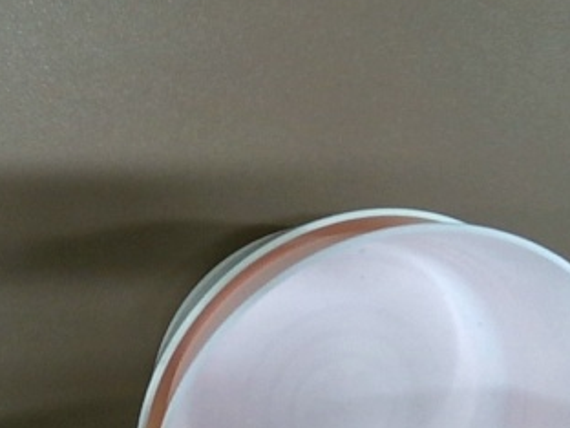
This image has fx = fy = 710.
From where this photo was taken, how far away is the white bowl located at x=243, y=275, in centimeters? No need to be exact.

Approximately 17cm.

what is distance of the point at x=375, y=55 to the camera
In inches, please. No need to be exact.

Approximately 9in.

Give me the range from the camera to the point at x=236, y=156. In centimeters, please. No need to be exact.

Approximately 21cm.

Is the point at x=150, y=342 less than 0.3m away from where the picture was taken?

Yes.

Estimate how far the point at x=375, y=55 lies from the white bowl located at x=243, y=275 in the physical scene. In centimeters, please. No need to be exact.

Approximately 9cm.

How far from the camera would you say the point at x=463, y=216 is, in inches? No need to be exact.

Approximately 9in.

